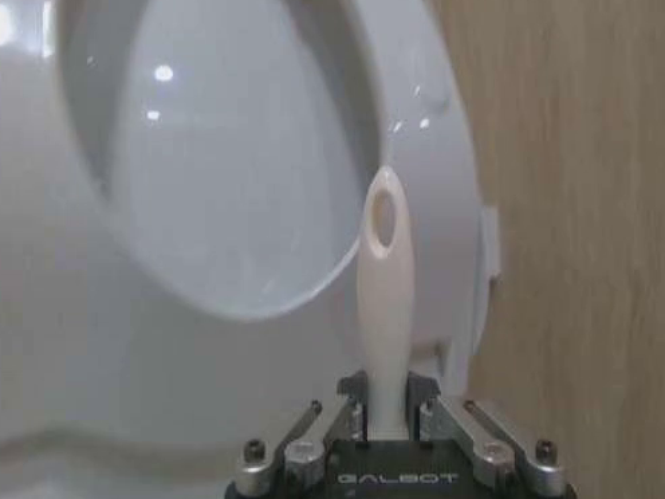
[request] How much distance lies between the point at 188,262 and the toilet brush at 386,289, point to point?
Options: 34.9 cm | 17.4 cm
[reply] 17.4 cm
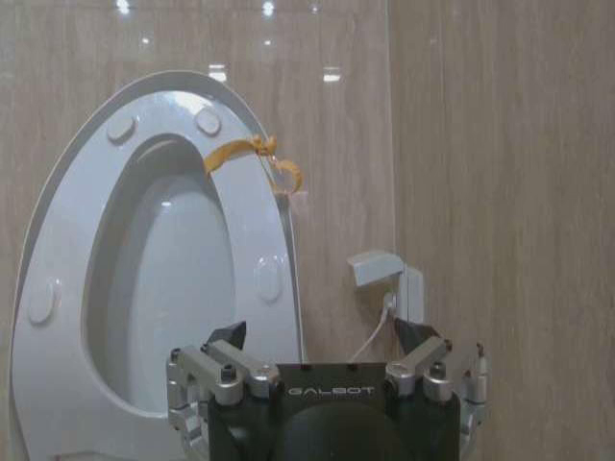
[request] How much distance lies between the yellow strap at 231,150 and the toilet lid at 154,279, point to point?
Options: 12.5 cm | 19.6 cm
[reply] 19.6 cm
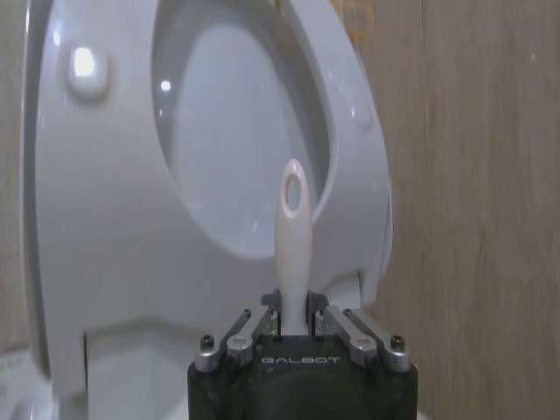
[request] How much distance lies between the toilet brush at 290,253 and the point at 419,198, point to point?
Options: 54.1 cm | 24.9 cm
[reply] 54.1 cm
